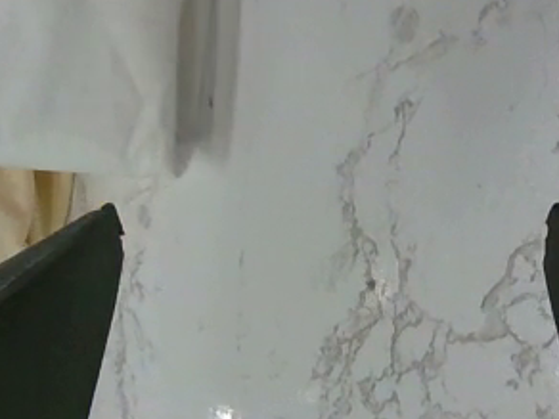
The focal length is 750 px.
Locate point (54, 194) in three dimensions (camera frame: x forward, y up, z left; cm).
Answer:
(44.4, 1.0, 12.9)

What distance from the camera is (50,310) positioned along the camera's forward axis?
119 millimetres

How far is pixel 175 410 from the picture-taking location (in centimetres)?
40.2

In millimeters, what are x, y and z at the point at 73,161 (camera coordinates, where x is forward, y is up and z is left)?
(334, 22, 89)

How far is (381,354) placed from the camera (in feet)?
0.953

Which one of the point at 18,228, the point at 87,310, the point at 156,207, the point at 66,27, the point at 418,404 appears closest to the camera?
the point at 87,310

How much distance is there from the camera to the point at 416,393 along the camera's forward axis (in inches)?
11.03

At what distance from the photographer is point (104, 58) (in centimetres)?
31.3

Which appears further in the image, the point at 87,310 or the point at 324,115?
the point at 324,115

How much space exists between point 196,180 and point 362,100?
4.43 inches

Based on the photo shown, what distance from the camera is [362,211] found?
28.7cm

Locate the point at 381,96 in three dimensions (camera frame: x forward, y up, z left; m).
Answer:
(0.271, 0.042, -0.038)

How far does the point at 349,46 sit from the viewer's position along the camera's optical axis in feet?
0.917

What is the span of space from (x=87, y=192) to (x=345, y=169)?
20.4 centimetres

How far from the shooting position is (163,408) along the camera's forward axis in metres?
0.411

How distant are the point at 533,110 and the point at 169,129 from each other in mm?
163

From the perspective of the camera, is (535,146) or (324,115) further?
(324,115)

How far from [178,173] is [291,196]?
75 millimetres

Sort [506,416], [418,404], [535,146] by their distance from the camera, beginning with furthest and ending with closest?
[418,404], [506,416], [535,146]

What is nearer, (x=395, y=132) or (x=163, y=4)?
(x=395, y=132)

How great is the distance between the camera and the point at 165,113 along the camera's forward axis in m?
0.326

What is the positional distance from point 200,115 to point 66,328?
0.770 ft

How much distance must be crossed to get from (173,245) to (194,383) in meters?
0.069
